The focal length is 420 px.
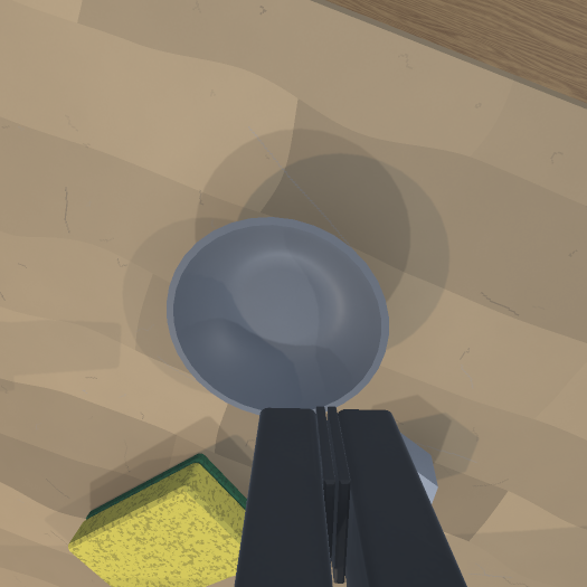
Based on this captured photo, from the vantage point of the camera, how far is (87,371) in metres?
0.227

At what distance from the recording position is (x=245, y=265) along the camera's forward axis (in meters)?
0.185

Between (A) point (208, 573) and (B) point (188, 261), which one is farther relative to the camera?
(A) point (208, 573)

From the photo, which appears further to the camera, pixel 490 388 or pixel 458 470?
pixel 458 470

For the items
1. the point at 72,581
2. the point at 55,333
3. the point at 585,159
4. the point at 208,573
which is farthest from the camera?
the point at 72,581

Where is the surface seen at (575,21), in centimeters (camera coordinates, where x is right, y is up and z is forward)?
(44.1, 42.6, 65.6)

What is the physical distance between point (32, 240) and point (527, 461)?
26.5 centimetres

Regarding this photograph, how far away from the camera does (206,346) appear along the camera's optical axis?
19.3 centimetres

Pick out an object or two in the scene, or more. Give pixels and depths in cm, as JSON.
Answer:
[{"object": "bowl", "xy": [277, 315], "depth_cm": 19.4}, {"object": "sponge", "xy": [166, 532], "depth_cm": 23.3}]

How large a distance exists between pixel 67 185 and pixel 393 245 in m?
0.145

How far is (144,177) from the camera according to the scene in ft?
0.591

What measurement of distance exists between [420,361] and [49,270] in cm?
18.4

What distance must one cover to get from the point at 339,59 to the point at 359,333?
0.353 feet

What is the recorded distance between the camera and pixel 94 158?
180 mm

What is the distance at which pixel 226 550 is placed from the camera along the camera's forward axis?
0.761 feet

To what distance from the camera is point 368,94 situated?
0.512ft

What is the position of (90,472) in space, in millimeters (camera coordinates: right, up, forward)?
(-124, -109, 259)

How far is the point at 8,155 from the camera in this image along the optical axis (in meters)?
0.184
